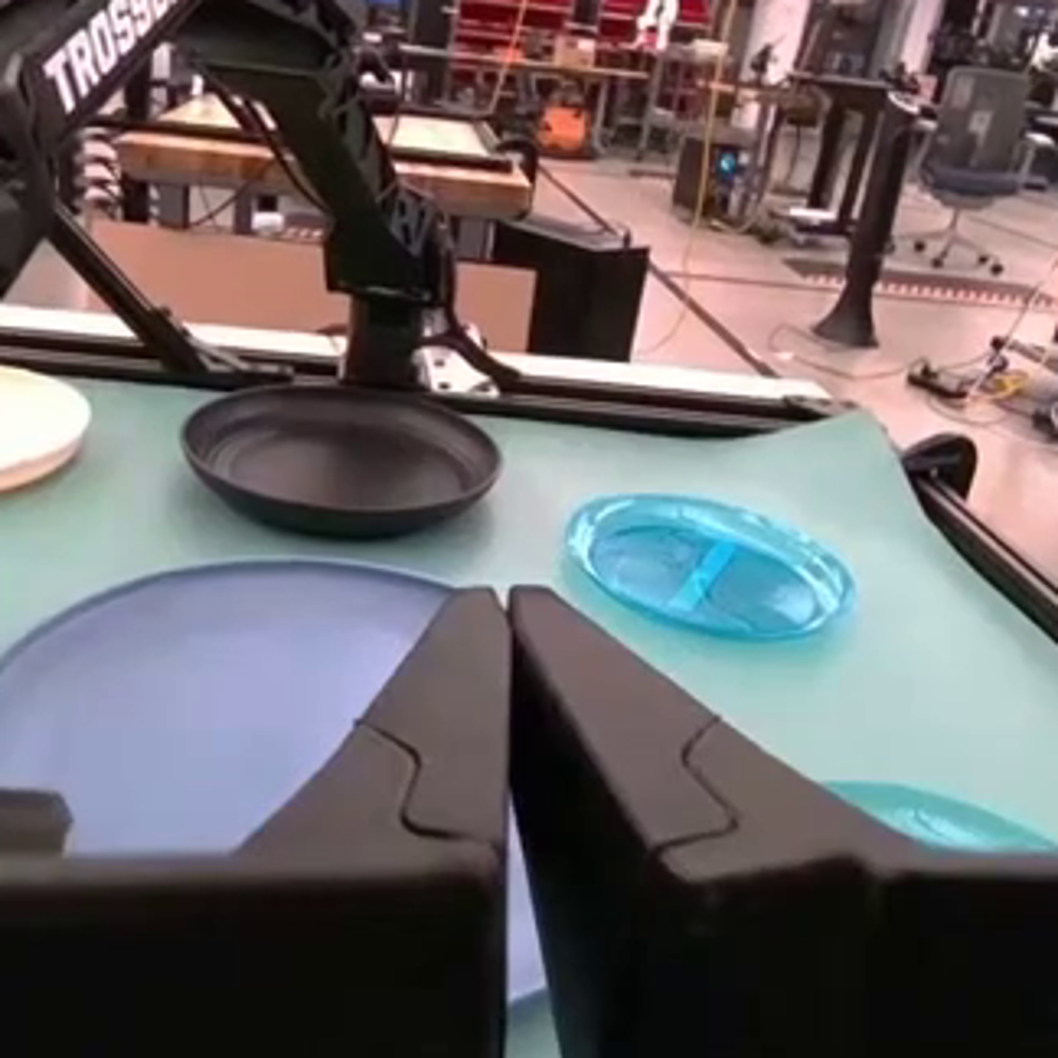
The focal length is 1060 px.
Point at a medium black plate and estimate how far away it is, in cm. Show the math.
Location: (341, 462)
Edge pixels: (191, 462), (501, 462)
Size in pixels = 501 - 191 = 310 px
Actual size ≈ 19.1 cm
Distance from the camera = focal length * actual size / size in pixels = 1060 * 19.1 / 310 = 65.3 cm
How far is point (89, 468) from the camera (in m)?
0.636
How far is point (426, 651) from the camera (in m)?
0.087
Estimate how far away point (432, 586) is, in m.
0.524
